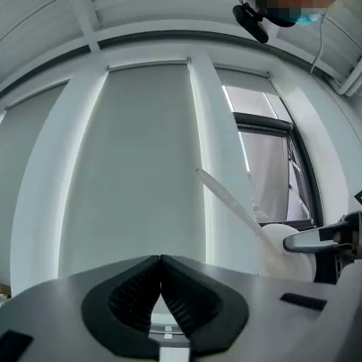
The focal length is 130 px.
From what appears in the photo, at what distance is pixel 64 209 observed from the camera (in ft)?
2.021

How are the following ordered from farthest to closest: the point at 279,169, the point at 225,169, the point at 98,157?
the point at 279,169, the point at 98,157, the point at 225,169

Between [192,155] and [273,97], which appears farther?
[273,97]

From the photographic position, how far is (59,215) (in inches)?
22.00

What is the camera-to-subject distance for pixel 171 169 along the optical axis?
760mm

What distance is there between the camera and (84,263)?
0.528m

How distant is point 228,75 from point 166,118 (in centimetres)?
99.3

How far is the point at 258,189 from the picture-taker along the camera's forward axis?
1101 mm

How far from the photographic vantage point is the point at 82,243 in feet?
1.848

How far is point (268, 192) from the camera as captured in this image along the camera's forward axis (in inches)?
43.34

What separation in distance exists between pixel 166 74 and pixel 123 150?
925 mm

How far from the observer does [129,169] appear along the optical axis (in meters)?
0.741

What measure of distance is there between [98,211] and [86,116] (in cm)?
76.8

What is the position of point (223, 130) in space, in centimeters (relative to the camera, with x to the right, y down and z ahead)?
(20.2, -23.7, 61.8)

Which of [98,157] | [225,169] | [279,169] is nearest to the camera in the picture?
[225,169]

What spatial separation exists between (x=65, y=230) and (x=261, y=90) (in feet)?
6.831

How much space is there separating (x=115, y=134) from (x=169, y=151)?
1.289ft

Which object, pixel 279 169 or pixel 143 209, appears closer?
pixel 143 209

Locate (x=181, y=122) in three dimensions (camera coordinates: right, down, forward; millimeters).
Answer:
(9, -398, 887)

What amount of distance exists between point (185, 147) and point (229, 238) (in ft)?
1.851

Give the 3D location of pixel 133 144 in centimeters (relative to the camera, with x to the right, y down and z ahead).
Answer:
(-29.6, -23.2, 80.2)

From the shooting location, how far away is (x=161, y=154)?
0.789 m

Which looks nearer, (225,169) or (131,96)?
(225,169)
